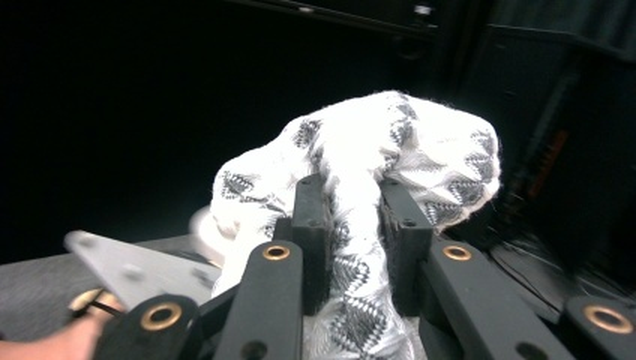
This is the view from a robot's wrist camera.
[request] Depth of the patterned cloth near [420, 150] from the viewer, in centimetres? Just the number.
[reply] 10.0
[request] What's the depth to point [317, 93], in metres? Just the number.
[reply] 1.409
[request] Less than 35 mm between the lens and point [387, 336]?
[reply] No
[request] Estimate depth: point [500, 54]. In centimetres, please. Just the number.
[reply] 166.1
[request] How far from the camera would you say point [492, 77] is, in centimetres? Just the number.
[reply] 170.4
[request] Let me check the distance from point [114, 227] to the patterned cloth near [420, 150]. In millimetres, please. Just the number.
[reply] 1357
